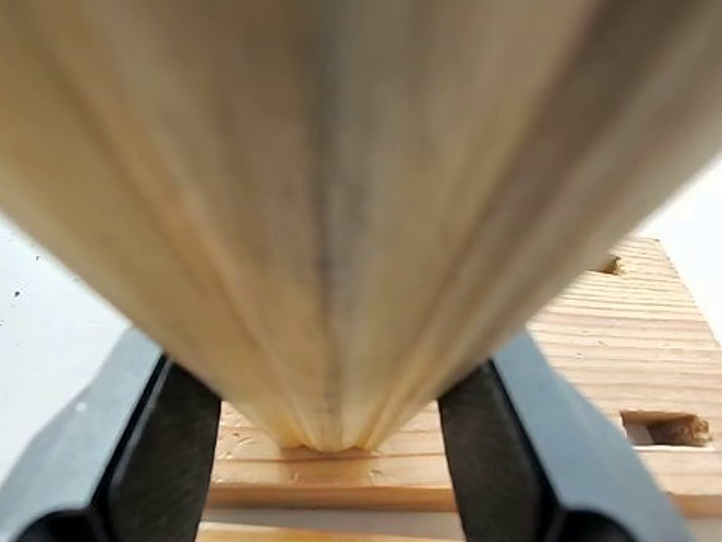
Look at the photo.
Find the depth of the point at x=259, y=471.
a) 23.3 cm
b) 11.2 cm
b) 11.2 cm
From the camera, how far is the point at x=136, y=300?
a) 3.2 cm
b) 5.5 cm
b) 5.5 cm
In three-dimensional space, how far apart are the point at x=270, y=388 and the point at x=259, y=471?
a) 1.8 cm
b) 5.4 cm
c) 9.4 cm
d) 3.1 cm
b) 5.4 cm
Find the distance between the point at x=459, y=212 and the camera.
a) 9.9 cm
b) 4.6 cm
b) 4.6 cm
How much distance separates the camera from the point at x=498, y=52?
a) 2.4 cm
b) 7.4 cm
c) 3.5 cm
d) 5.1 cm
c) 3.5 cm
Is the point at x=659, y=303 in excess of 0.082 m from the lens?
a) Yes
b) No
a) Yes
